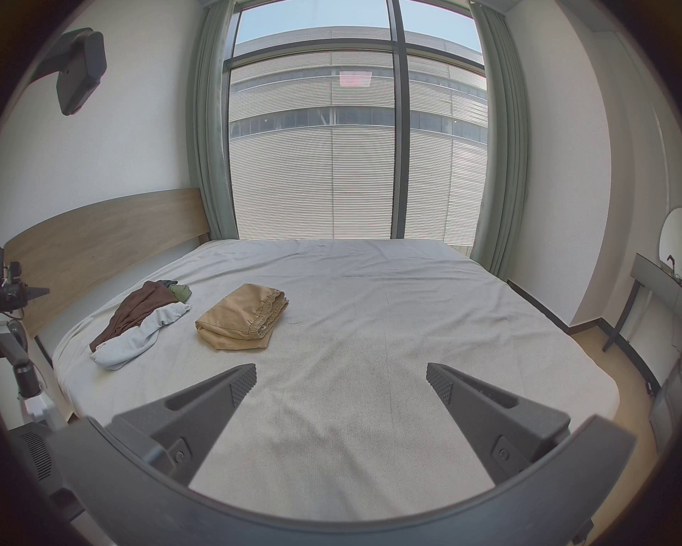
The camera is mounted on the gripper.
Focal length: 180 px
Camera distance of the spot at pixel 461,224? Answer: 1315 millimetres.
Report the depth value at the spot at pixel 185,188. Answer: 1072 millimetres.
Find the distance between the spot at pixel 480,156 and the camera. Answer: 1075 millimetres.
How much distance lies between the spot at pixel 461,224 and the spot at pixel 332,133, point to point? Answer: 1246 millimetres.
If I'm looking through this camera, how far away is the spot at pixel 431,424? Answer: 243 millimetres.
